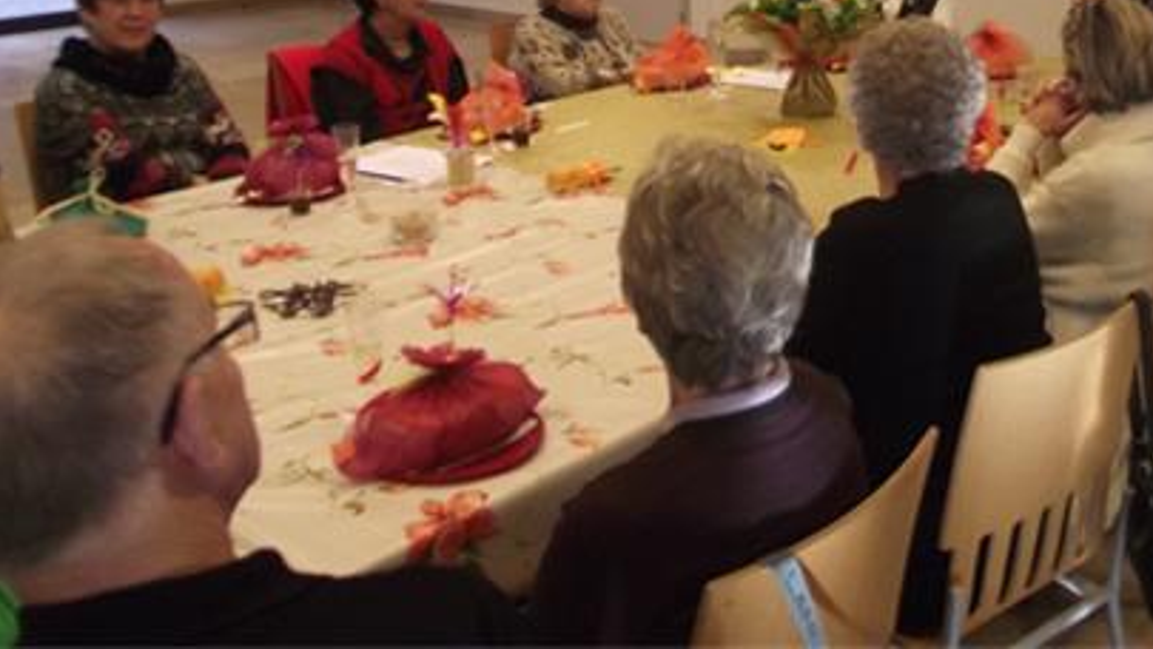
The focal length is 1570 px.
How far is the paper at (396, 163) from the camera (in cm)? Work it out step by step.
Endpoints: (355, 159), (448, 169)
Actual span ~ 20.7 cm
Span in pixels = sqrt((448 - 355)**2 + (169 - 159)**2) = 94 px
Distance = focal length * actual span / span in pixels = 1570 * 20.7 / 94 = 345.7 cm
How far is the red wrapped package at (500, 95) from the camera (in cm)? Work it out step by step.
Endpoints: (492, 61), (492, 138)
Actual span ~ 18.1 cm
Span in pixels = 138 - 61 = 77 px
Distance = focal length * actual span / span in pixels = 1570 * 18.1 / 77 = 369.1 cm
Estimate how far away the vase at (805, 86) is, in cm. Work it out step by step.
Endpoints: (809, 61), (809, 119)
Actual span ~ 15.2 cm
Span in pixels = 119 - 61 = 58 px
Distance = focal length * actual span / span in pixels = 1570 * 15.2 / 58 = 411.4 cm
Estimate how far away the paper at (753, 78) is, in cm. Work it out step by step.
Endpoints: (717, 73), (788, 81)
Actual span ~ 20.6 cm
Span in pixels = sqrt((788 - 717)**2 + (81 - 73)**2) = 71 px
Distance = focal length * actual span / span in pixels = 1570 * 20.6 / 71 = 455.5 cm
